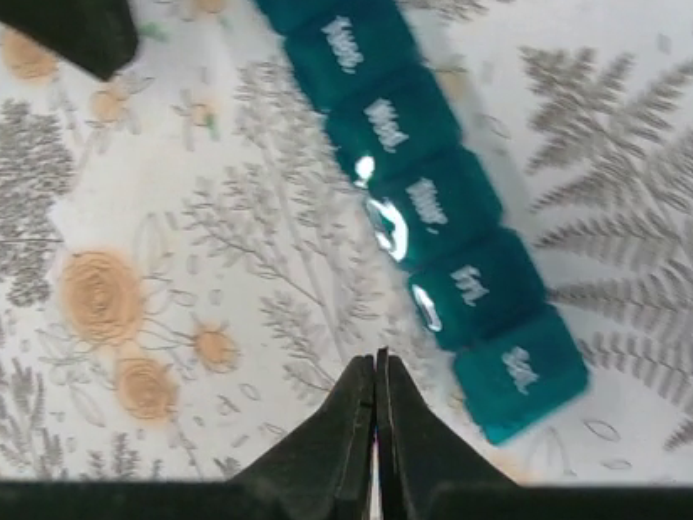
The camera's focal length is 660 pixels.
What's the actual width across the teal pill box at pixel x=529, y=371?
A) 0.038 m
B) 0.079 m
A
